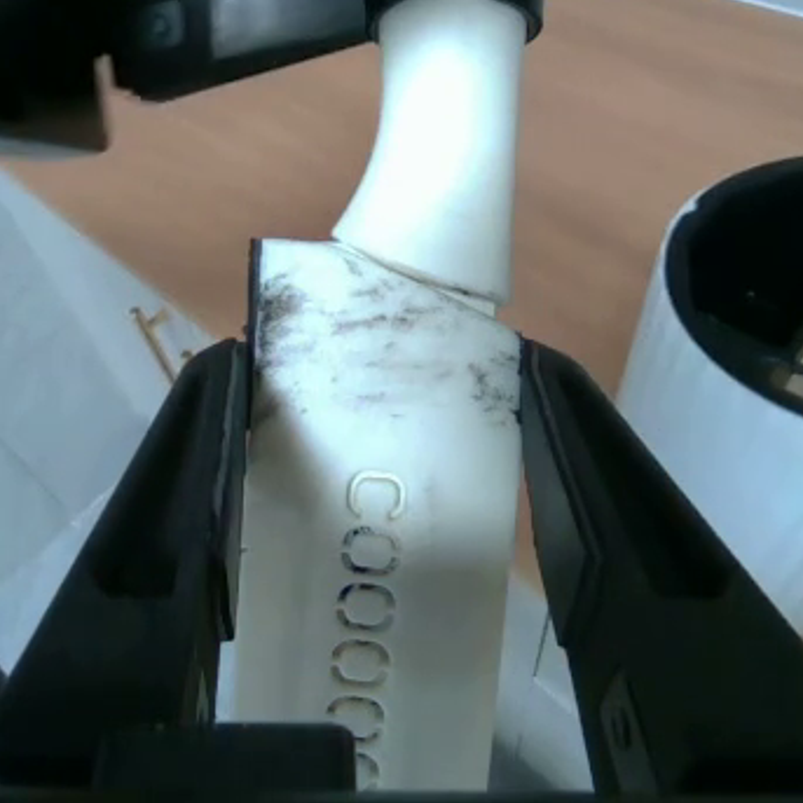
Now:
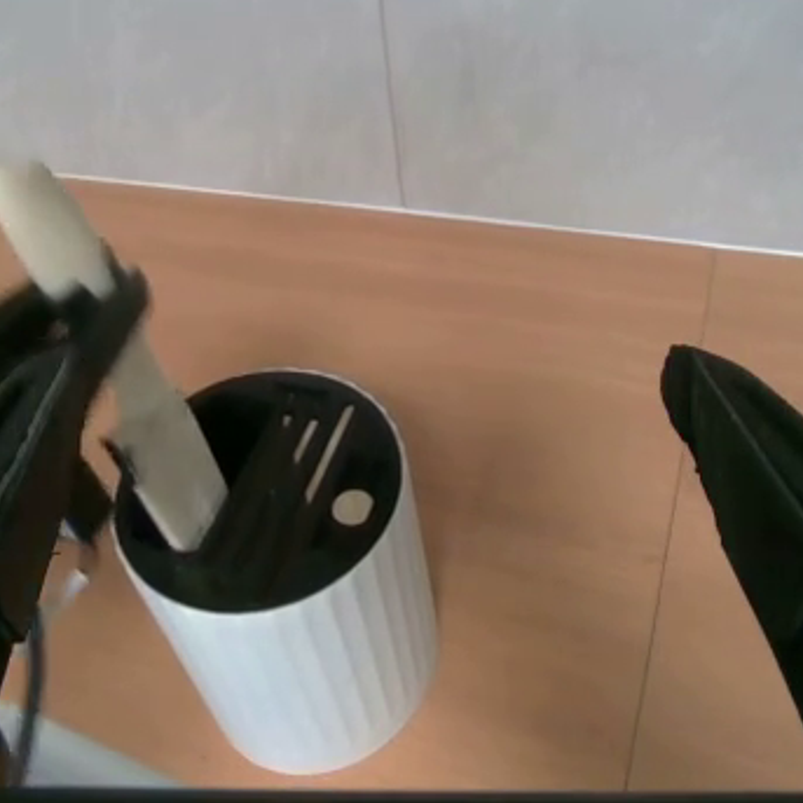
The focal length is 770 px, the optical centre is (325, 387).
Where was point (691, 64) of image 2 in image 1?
out of view
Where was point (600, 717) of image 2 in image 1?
out of view
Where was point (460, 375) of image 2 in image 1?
out of view
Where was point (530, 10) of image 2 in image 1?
out of view
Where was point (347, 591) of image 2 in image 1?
out of view
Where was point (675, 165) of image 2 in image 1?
out of view
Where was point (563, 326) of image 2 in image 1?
out of view
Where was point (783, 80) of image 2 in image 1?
out of view
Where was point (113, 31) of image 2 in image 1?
out of view
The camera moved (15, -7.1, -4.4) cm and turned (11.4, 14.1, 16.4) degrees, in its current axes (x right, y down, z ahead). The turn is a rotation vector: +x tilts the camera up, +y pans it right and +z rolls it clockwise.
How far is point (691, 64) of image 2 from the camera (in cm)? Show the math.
Match in image 1: out of view, so can't triangulate
Estimated depth ≈ 61.6 cm
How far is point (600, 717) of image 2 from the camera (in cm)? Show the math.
Match in image 1: out of view, so can't triangulate
Estimated depth ≈ 46.4 cm
